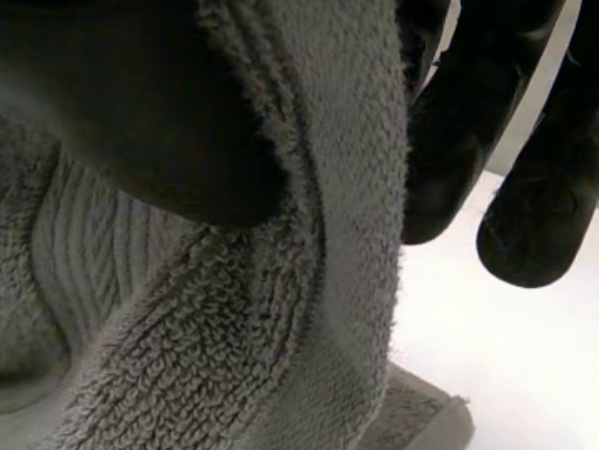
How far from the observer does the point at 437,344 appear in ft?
1.135

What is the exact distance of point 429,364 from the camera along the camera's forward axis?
0.325 metres

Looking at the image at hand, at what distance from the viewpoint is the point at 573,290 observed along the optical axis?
43.8 cm

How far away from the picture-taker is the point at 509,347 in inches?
13.95

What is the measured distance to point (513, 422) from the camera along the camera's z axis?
0.293m

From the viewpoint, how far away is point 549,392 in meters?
0.321
